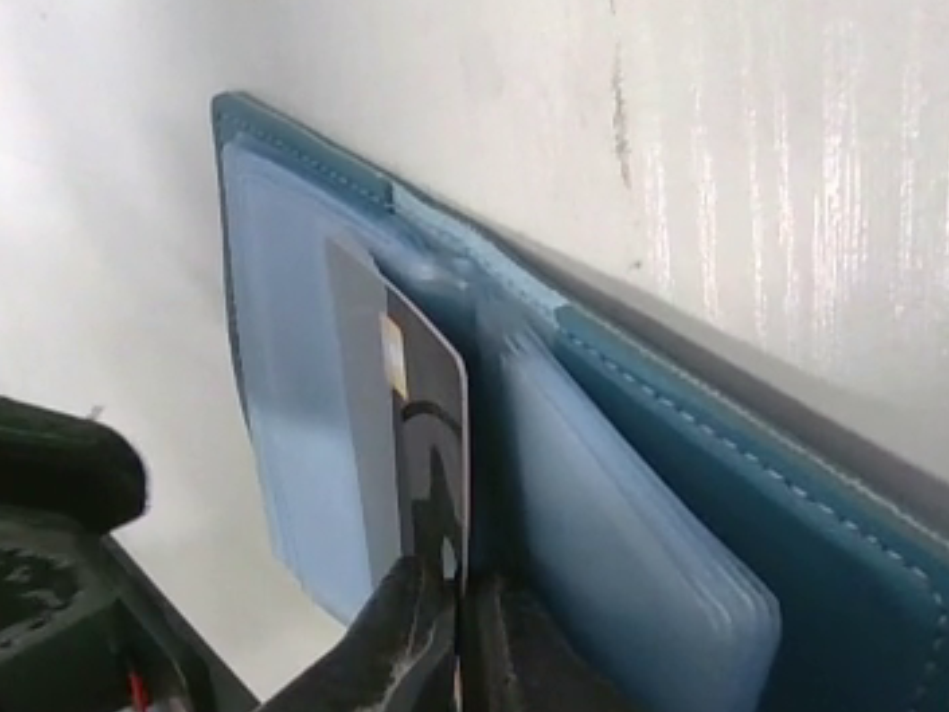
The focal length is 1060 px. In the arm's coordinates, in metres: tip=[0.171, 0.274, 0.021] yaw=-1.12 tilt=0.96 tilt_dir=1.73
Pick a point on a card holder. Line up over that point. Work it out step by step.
Card holder: at (891, 616)
Where the gripper would land: (535, 549)
Error right in the image ≈ 0.057 m
Error up in the image ≈ 0.037 m, after correcting for the viewing angle (in raw pixels, the point is below the landing spot)
Image right, in the arm's axes = (cos(yaw), sin(yaw)) = (cos(-1.12), sin(-1.12)) = (0.436, -0.900)
Image up, in the arm's axes = (-sin(yaw), cos(yaw)) = (0.900, 0.436)
Move = error right × image right + error up × image up = 0.057 × (0.436, -0.900) + 0.037 × (0.900, 0.436) = (0.058, -0.035) m
Goal = tip + move = (0.171, 0.274) + (0.058, -0.035) = (0.229, 0.239) m
Length of the move = √(0.058² + (-0.035)²) = 0.068 m
Lined up to begin with (within 0.02 m)? 0.068 ≥ 0.02, so no
